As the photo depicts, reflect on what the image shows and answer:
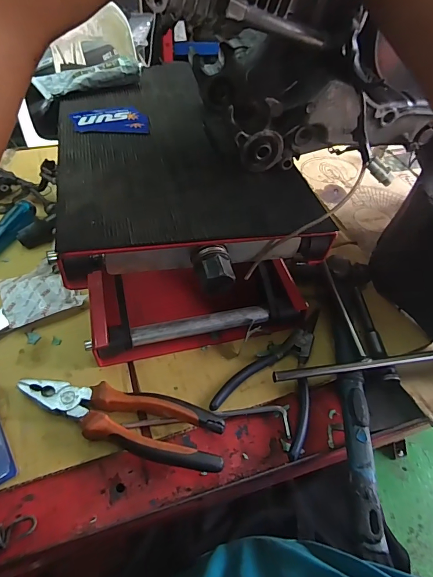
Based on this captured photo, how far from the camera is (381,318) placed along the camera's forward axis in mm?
453

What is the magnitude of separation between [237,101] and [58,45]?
98.0cm

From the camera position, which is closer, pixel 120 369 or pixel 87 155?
pixel 87 155

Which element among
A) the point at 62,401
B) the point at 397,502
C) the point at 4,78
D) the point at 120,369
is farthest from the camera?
the point at 397,502

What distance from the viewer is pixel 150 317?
0.411m

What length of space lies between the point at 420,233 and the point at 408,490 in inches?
34.23

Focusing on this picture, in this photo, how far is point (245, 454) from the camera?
339mm

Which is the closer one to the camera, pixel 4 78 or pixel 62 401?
pixel 4 78

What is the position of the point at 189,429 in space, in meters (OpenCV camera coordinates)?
(-0.026, 0.134, 0.349)

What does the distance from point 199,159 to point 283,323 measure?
0.201 m

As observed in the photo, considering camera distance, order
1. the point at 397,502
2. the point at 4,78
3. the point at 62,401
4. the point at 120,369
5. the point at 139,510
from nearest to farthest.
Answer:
1. the point at 4,78
2. the point at 139,510
3. the point at 62,401
4. the point at 120,369
5. the point at 397,502

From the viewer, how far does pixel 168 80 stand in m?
0.475

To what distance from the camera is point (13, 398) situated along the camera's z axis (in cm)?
35.0

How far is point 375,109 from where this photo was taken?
331 millimetres

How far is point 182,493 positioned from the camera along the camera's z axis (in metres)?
0.316

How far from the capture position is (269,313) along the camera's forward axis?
406 mm

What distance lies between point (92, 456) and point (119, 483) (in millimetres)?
33

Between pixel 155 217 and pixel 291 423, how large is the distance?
9.18 inches

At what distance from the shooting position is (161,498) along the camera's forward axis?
31.2 cm

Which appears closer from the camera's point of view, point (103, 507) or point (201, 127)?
point (103, 507)

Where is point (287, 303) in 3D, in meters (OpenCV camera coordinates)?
(0.078, 0.016, 0.406)

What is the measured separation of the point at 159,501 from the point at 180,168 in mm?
296

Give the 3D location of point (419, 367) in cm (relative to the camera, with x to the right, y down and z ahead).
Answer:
(22.2, 8.7, 40.2)
